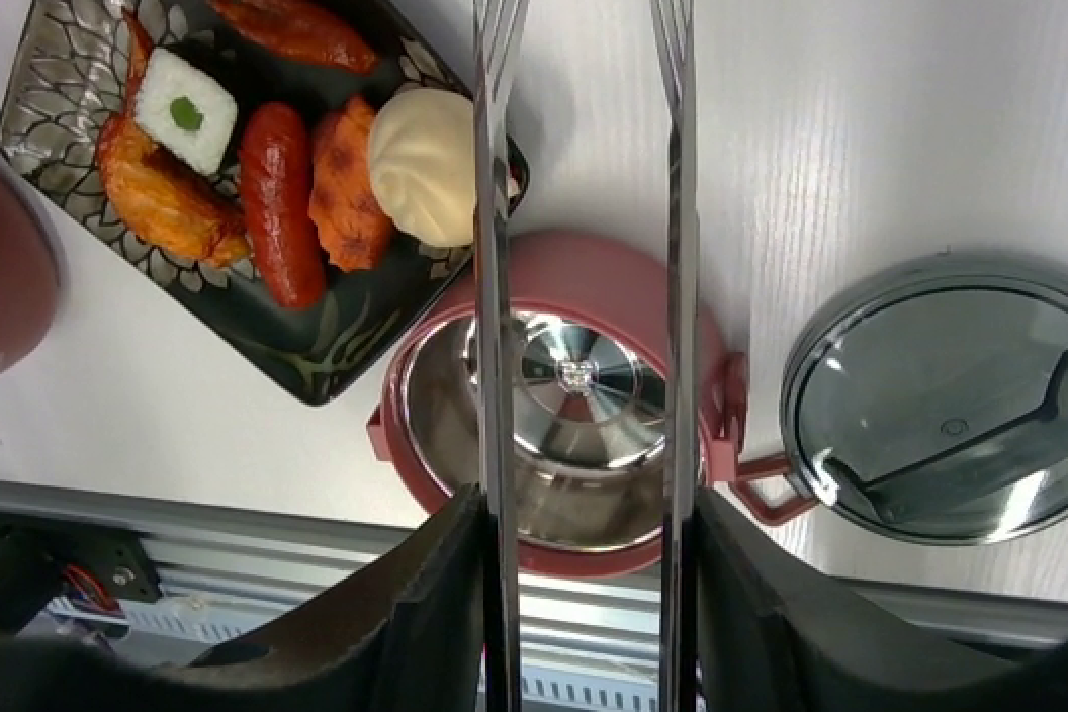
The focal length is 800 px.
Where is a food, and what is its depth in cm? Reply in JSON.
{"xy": [280, 201], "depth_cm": 33.3}
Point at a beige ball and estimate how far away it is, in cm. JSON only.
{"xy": [427, 193], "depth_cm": 28.3}
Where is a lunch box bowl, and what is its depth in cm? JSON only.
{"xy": [589, 259], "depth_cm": 32.3}
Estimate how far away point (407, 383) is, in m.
0.341
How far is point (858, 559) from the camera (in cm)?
40.9
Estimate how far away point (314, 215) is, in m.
0.339
